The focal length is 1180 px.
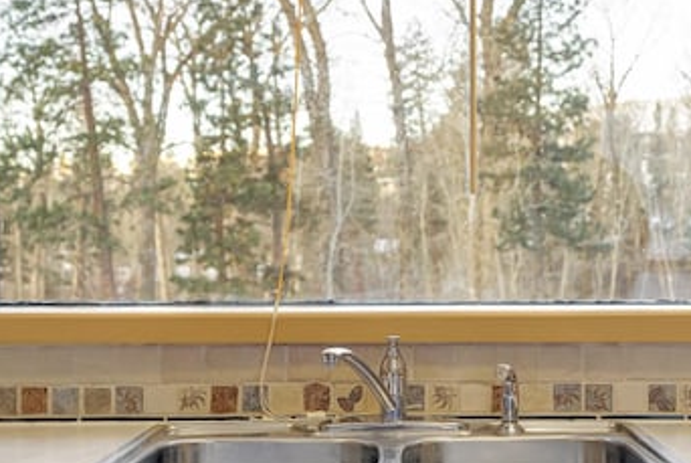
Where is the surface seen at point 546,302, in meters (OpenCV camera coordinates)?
(0.40, 0.14, 2.32)

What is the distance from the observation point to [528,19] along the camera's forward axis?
2.35m

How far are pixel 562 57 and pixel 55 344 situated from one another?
1.13 m

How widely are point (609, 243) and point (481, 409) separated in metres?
0.42

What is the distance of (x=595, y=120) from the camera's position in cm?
234

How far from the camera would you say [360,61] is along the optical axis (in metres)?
2.37

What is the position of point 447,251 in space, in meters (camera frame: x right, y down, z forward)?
(0.20, 0.04, 2.35)

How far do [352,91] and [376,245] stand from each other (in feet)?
1.02

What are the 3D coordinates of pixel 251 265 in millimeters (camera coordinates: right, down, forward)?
(-187, 69, 2371)

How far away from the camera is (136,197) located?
7.84 ft

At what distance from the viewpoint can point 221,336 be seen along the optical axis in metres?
2.23

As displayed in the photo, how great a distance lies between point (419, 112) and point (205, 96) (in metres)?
0.43

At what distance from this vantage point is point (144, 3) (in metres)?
2.39

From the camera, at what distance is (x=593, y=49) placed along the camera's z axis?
2340 millimetres

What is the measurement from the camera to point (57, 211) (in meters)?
2.39

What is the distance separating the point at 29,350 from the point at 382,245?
71 centimetres

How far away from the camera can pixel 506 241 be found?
234cm

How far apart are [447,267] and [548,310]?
0.76 ft
